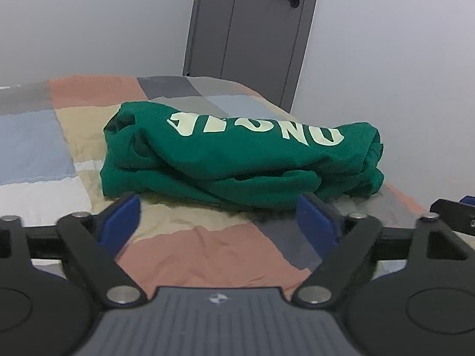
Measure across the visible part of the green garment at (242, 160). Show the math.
True size ≈ 14.9 cm
Edges: (238, 208), (247, 118)
Apparent size = sqrt((247 - 238)^2 + (208 - 118)^2) = 90 px
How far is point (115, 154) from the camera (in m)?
0.497
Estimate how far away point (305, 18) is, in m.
1.315
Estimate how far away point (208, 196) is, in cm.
50.8
